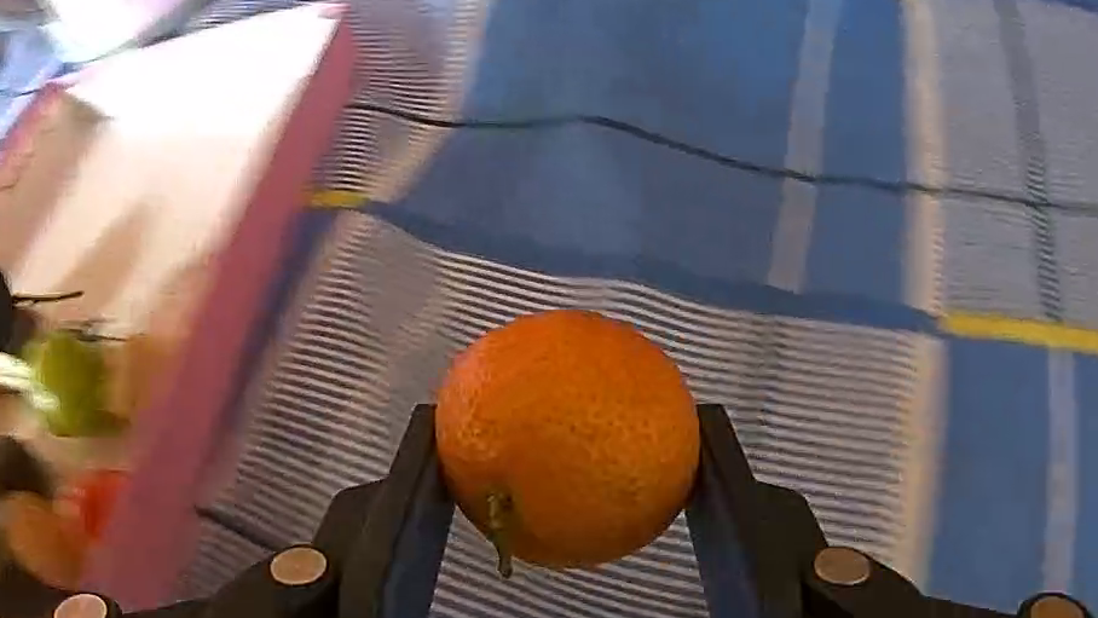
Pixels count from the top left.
- Comparing closeness to the camera, which of these claims is accurate: the red tomato at [88, 497] is nearer or the yellowish fruit at [566, 420] is nearer?
a) the yellowish fruit is nearer
b) the red tomato is nearer
- a
- Imagine walking toward the camera from a point far beyond both objects along its line of sight. Which would you reach second, the yellowish fruit at [566, 420] or the red tomato at [88, 497]?
a) the yellowish fruit
b) the red tomato
- a
- Going to the red tomato at [88, 497] after the yellowish fruit at [566, 420], would the gripper head left or right?
a) right
b) left
- b
- After rotating the photo 90 degrees counterclockwise, is the yellowish fruit at [566, 420] higher or lower than the red tomato at [88, 497]?
a) lower
b) higher
- b
